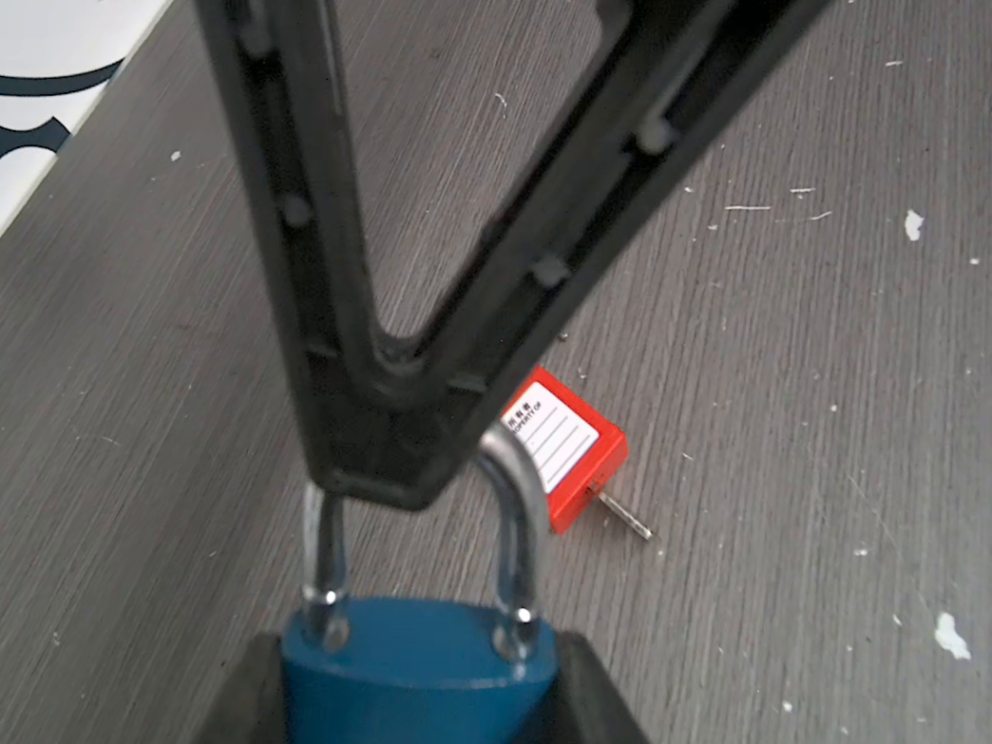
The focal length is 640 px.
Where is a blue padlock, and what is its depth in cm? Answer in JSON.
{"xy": [417, 681], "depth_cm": 8.2}
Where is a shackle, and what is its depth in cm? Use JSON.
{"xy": [531, 511], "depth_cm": 8.3}
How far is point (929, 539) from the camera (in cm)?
19.7
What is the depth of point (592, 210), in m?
0.06
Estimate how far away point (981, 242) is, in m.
0.23
